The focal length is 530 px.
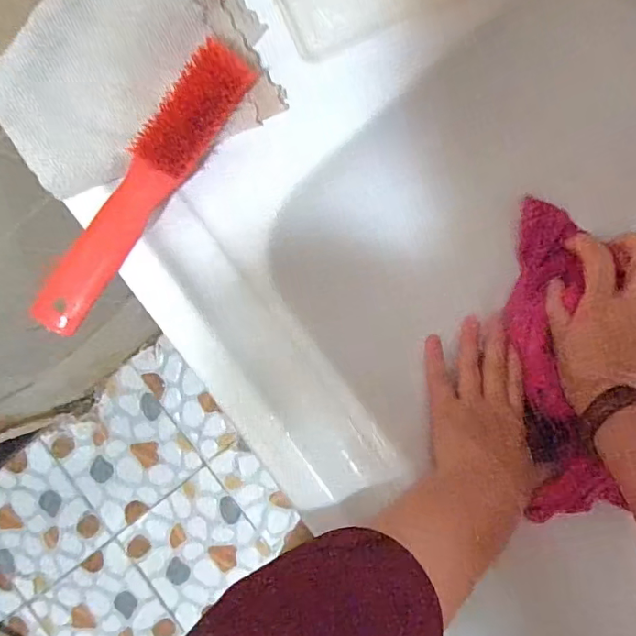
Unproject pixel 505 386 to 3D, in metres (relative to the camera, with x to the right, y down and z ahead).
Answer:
(0.152, 0.055, 0.428)

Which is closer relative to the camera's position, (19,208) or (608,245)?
(608,245)

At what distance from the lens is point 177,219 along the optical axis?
361 mm

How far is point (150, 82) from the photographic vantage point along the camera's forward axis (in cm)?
33.6

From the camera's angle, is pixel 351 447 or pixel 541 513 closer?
pixel 351 447

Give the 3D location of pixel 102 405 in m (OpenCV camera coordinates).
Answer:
(-0.518, 0.210, 1.266)

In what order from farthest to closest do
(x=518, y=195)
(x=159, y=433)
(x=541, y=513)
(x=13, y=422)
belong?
(x=159, y=433) > (x=13, y=422) > (x=518, y=195) > (x=541, y=513)

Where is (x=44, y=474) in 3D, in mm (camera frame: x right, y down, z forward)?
(-678, 387, 1308)

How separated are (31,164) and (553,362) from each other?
1.322 ft

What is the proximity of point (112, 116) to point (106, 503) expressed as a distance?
1160 mm

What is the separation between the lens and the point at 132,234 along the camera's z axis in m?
0.350

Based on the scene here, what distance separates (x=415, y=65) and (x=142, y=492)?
3.956 feet

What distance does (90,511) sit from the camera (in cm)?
130.0

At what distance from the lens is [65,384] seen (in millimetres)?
1160

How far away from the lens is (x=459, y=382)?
0.429 m

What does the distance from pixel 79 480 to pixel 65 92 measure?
1.188 meters

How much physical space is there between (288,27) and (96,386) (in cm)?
109.3

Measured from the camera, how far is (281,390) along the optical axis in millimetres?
345

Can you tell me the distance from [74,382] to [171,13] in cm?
102.9

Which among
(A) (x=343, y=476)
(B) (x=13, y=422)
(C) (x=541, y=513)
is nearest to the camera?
(A) (x=343, y=476)

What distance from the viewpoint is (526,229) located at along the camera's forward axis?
0.446 meters

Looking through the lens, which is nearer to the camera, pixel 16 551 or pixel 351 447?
pixel 351 447

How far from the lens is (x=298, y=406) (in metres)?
0.347
